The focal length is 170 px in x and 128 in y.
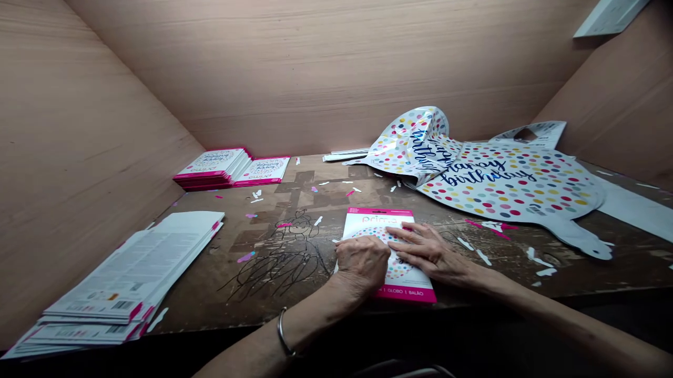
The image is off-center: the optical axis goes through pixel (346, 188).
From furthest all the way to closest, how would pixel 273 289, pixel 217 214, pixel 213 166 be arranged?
pixel 213 166 > pixel 217 214 > pixel 273 289

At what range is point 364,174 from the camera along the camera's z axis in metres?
0.504

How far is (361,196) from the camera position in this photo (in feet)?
1.388

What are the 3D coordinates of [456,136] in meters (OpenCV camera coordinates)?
(0.423, -0.265, 0.637)

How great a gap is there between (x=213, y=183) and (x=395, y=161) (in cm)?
54.9

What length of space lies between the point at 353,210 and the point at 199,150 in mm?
596

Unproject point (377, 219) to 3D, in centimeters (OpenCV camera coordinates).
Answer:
(6.3, 8.6, 34.2)

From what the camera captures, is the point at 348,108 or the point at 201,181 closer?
the point at 201,181

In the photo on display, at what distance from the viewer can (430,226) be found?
0.320 meters

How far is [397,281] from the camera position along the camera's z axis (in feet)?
0.789

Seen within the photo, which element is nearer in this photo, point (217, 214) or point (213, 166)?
point (217, 214)

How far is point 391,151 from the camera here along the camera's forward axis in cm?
56.7

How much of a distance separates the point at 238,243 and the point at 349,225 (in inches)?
9.06

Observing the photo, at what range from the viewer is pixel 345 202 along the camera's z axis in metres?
0.413

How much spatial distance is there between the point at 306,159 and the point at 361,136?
23.2 cm

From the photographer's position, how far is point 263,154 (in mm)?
619

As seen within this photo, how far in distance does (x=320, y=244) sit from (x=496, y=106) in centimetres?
76.4

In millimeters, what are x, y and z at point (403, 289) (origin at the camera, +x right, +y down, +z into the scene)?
(79, 189, 231)

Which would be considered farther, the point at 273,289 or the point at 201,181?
the point at 201,181

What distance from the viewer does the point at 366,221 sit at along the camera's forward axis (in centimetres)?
33.9

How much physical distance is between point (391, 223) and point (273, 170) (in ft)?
1.410

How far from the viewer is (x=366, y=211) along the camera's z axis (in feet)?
1.192

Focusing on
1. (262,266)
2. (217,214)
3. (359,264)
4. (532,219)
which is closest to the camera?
(359,264)
